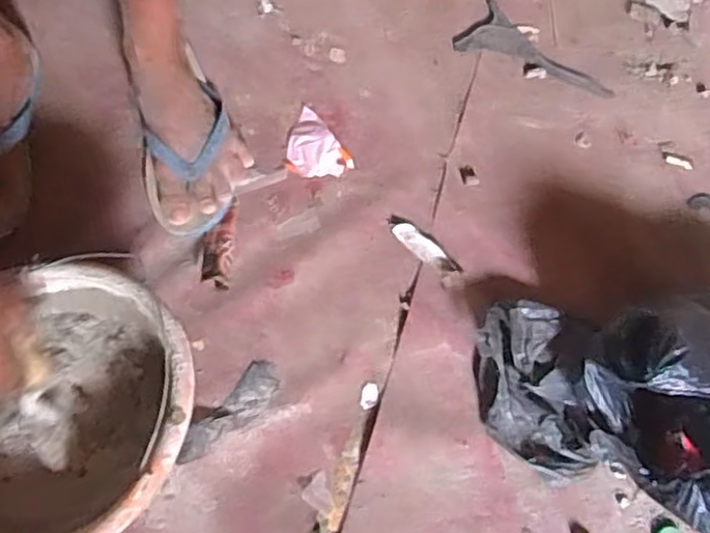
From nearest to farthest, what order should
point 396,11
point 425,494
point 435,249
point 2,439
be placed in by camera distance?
point 2,439, point 425,494, point 435,249, point 396,11

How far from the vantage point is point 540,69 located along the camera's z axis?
88.4cm

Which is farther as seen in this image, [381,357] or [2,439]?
[381,357]

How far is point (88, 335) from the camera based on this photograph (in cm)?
69.1

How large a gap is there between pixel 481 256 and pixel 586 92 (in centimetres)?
26.8

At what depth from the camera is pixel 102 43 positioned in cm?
89.5

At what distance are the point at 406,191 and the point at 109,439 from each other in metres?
0.420

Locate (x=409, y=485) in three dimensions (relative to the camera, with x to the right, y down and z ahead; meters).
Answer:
(0.059, 0.226, 0.751)

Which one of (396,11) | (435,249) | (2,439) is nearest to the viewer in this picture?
(2,439)

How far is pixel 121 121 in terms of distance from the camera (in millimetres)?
869

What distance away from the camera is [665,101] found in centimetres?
89.5

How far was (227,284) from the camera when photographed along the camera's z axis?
794 millimetres

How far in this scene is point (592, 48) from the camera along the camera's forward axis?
2.994 feet

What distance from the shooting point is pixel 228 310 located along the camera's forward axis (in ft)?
2.637

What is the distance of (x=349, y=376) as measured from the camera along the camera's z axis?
78.2 centimetres

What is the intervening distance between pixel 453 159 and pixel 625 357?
1.072 ft

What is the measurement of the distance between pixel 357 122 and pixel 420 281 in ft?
0.718

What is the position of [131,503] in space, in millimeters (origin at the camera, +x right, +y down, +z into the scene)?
(-174, 184, 582)

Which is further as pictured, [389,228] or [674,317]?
[389,228]

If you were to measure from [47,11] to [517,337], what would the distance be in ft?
2.335

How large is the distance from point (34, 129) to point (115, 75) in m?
0.116

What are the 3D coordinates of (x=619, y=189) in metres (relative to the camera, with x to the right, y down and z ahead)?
(0.329, -0.096, 0.847)

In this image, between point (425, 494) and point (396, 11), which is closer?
point (425, 494)
